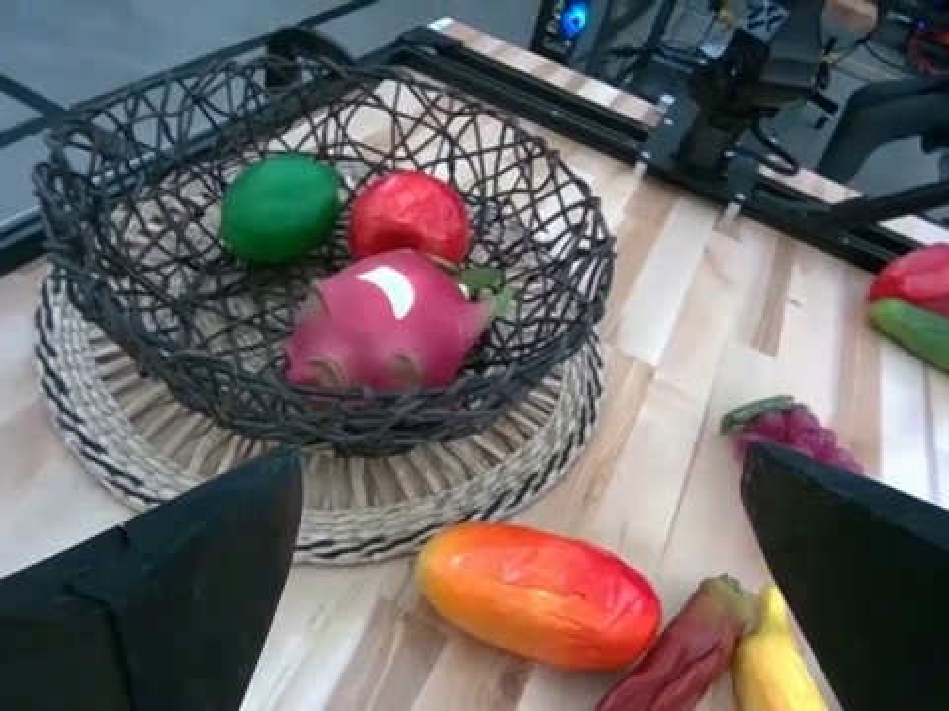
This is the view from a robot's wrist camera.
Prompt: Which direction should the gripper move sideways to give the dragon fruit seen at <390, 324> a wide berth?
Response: right

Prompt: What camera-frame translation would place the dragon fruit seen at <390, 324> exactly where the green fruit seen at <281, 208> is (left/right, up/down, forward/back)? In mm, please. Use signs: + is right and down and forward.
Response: -84, -83, 104

